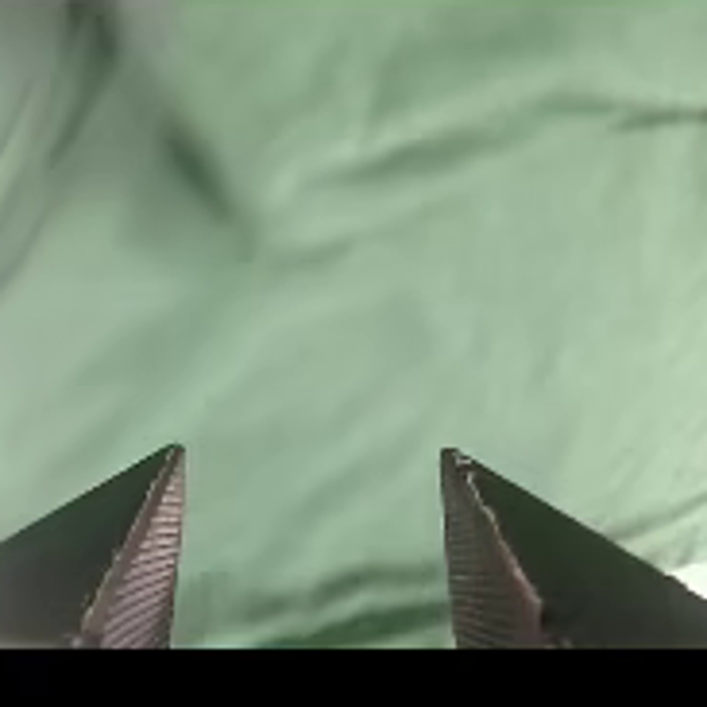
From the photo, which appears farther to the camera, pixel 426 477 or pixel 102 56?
pixel 426 477

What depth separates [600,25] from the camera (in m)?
0.244

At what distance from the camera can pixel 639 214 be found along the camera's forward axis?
0.300 metres

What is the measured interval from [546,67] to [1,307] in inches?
5.89

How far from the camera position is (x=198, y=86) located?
199mm

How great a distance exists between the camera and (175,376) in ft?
0.798

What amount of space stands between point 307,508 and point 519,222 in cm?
11.3

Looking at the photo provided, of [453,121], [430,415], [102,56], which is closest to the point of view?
[102,56]

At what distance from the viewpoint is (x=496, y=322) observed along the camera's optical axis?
0.974 feet

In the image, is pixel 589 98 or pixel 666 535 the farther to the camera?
pixel 666 535

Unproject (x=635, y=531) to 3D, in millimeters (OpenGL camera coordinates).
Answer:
(129, -81, -429)

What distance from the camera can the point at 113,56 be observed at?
186 mm

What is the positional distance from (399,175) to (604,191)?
0.078 metres

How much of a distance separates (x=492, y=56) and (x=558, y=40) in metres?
0.021

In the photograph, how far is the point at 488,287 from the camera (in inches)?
11.22

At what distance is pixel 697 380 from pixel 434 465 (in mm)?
129

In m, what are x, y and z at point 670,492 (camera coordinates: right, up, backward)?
(0.144, -0.063, -0.425)

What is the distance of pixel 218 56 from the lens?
196 mm

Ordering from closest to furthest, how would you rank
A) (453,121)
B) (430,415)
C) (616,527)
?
(453,121) < (430,415) < (616,527)

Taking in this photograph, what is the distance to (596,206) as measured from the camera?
0.288m

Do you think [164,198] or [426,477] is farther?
[426,477]

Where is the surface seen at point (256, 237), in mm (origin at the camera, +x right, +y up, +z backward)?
(-24, 29, -230)
